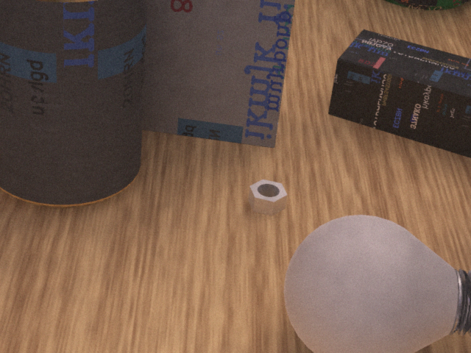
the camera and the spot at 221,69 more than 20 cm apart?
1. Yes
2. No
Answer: 1
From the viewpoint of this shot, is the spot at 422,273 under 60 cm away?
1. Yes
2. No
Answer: 1
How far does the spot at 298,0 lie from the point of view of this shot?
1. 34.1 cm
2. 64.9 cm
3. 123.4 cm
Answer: 2
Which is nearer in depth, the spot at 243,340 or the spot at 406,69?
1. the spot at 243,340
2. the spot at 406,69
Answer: 1
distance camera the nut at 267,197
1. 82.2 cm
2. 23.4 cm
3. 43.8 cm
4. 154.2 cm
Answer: 3
